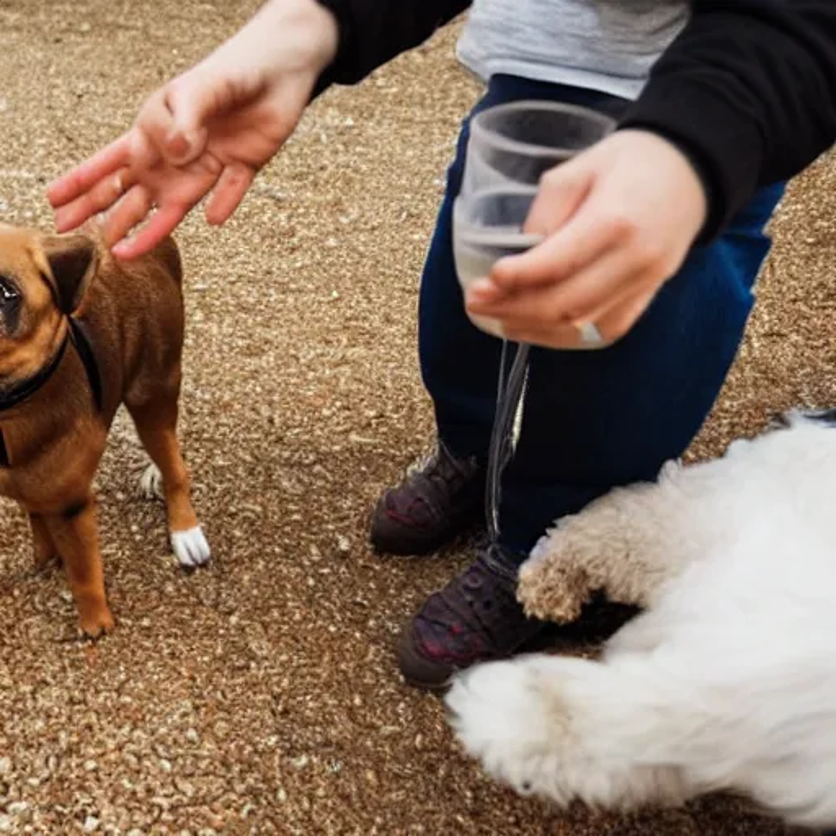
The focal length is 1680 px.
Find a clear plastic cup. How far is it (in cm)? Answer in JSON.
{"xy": [528, 141], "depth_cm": 97.4}
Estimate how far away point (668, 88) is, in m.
0.814
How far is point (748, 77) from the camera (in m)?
0.823
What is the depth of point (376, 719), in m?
1.292
